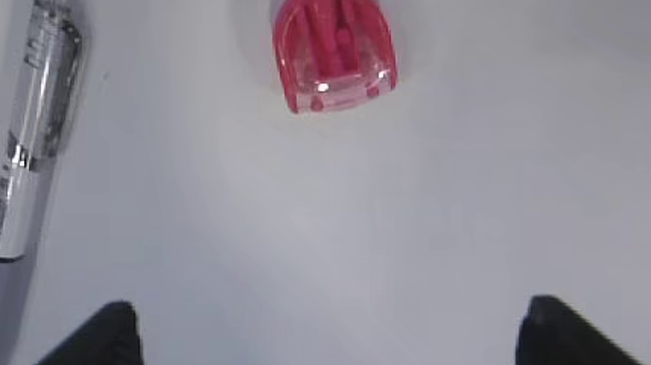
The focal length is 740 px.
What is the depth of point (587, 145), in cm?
25.9
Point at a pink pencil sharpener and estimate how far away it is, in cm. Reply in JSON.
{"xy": [332, 34], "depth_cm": 22.8}
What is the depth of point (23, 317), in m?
0.259
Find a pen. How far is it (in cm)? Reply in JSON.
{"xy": [53, 41], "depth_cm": 22.7}
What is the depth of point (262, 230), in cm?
25.8
